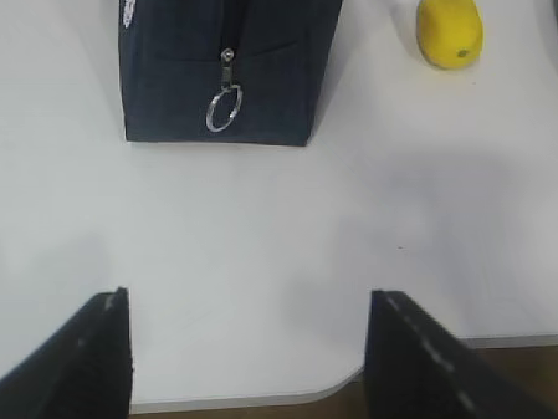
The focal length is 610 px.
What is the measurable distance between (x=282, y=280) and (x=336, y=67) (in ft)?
0.618

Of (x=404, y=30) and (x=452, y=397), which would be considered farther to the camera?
(x=404, y=30)

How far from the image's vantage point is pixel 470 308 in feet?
1.265

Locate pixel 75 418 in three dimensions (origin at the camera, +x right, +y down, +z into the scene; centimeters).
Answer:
(-2.9, 2.9, 8.6)

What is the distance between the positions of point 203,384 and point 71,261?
11.0cm

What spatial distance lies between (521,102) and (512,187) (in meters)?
0.082

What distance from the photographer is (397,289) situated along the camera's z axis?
38.6 centimetres

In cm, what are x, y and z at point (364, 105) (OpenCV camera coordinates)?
(6.4, -7.8, 46.1)

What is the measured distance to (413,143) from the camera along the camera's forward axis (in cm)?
44.7

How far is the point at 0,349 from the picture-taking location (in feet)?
1.108

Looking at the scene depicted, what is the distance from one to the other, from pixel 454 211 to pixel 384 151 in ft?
0.208

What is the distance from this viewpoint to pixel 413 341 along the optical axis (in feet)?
0.320

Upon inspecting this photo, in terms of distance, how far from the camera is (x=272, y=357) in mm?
355

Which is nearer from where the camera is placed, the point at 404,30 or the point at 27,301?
the point at 27,301

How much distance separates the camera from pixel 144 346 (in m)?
0.349

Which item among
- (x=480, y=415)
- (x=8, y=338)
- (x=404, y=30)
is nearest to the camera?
(x=480, y=415)

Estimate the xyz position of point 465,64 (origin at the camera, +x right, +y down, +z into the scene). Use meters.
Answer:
(0.144, -0.113, 0.481)

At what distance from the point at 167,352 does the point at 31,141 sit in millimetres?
178

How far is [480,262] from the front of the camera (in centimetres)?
40.2

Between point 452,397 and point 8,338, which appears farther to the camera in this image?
point 8,338

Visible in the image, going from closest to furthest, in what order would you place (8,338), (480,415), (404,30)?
1. (480,415)
2. (8,338)
3. (404,30)

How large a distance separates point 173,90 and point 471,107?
0.775 ft

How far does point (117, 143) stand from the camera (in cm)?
41.8
